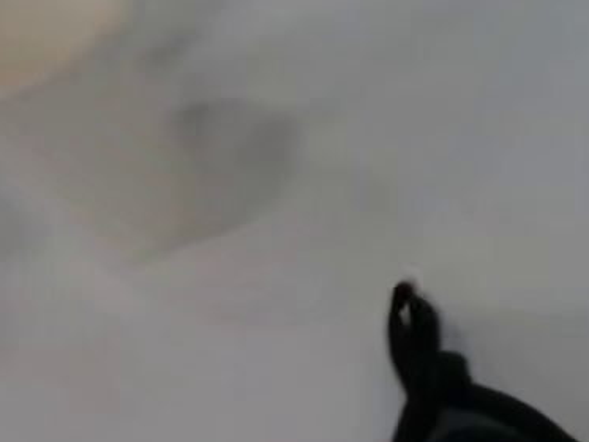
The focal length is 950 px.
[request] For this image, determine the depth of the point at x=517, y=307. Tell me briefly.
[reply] The distance from the camera to the point at x=517, y=307 is 25.1cm.
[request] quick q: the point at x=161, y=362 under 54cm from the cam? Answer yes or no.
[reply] yes
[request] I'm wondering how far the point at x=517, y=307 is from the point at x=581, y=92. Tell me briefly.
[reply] The actual distance between the point at x=581, y=92 and the point at x=517, y=307 is close to 8.6cm.
